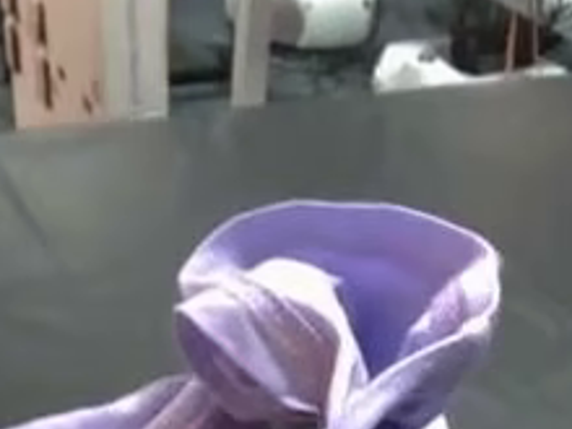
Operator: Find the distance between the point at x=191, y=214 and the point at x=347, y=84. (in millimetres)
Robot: 2322
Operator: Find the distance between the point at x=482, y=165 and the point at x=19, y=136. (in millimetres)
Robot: 340
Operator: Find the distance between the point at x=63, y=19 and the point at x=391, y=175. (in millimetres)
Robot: 1045
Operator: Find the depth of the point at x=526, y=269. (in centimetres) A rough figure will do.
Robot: 53
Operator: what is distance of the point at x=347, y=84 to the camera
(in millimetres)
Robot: 2812
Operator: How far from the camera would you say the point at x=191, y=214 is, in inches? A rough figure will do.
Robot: 21
